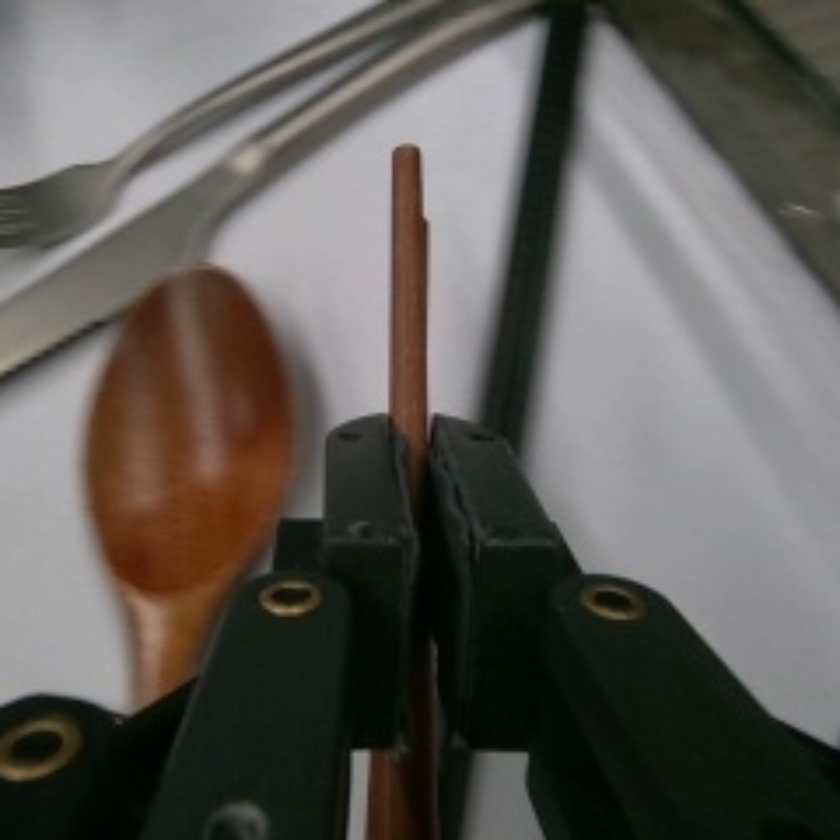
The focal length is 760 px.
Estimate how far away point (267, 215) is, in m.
0.185
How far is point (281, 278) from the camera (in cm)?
17.4
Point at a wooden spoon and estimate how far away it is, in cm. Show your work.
Location: (190, 411)
Endpoints: (85, 484), (288, 484)
Apparent span = 288 - 85 = 203 px
True span ~ 3.7 cm
Distance from the camera = focal length * true span / apparent span = 760 * 3.7 / 203 = 13.9 cm
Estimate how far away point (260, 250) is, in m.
0.179
